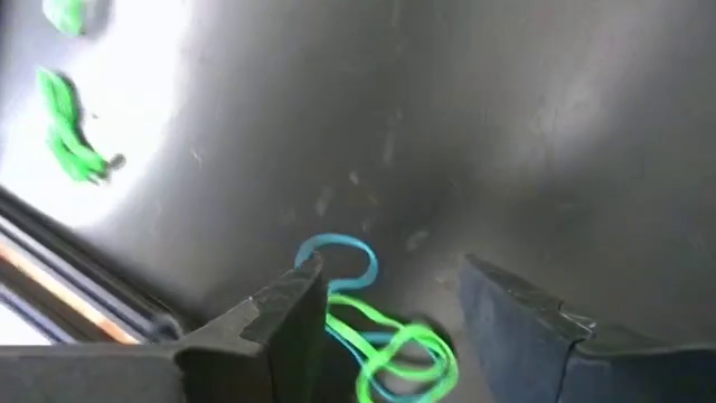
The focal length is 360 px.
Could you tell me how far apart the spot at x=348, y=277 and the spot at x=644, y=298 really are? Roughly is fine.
Close to 153mm.

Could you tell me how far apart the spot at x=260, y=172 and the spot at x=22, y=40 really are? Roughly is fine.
Close to 216mm.

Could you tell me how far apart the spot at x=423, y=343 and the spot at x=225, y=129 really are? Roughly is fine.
Close to 178mm.

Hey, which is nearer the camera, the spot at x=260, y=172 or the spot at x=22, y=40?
The closer one is the spot at x=260, y=172.

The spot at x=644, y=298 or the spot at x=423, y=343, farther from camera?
The spot at x=423, y=343 is the more distant one.

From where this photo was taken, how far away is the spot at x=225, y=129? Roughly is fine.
That's 228mm.

